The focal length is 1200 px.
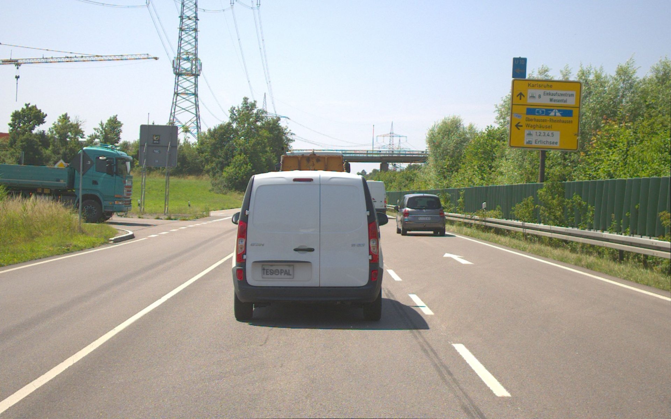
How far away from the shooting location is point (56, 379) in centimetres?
983

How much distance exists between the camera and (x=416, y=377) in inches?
391

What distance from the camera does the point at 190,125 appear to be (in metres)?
73.2

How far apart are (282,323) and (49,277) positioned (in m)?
8.13

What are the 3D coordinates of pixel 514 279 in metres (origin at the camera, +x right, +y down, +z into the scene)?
(3.27, 1.34, 21.62)

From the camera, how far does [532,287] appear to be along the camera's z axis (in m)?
19.8

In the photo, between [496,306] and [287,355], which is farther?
[496,306]

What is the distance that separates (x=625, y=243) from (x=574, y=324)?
465 inches

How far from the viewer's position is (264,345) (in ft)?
39.4

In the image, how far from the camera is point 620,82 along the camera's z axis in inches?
1750

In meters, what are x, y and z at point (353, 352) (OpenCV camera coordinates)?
(0.19, 1.41, 11.57)

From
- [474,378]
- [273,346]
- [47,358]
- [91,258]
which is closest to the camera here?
[474,378]

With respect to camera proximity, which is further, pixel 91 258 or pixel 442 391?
pixel 91 258

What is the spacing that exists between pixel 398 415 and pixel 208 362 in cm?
295

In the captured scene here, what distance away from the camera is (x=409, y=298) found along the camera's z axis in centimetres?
1752

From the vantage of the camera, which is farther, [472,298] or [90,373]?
[472,298]

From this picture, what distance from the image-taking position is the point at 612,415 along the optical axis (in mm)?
8413

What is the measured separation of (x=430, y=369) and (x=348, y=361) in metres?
0.86

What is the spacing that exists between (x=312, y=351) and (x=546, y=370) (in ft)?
7.74

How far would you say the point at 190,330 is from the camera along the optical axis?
43.9 feet

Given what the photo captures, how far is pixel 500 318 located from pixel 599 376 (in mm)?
4731

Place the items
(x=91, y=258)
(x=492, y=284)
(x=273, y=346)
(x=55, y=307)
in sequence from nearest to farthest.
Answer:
(x=273, y=346) → (x=55, y=307) → (x=492, y=284) → (x=91, y=258)

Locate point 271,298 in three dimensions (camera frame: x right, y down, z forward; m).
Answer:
(-0.69, 1.04, 13.41)
